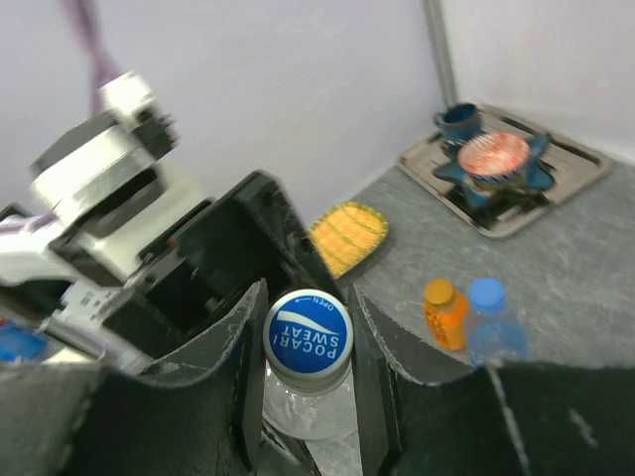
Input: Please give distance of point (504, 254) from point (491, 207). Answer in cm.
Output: 10.2 cm
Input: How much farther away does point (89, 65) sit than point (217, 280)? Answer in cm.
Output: 39.2 cm
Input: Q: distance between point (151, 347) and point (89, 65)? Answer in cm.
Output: 59.7 cm
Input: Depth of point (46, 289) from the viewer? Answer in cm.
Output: 45.8 cm
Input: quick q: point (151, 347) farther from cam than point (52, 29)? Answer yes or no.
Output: no
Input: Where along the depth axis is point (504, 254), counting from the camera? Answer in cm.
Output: 63.9 cm
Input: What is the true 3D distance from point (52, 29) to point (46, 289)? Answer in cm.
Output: 38.7 cm
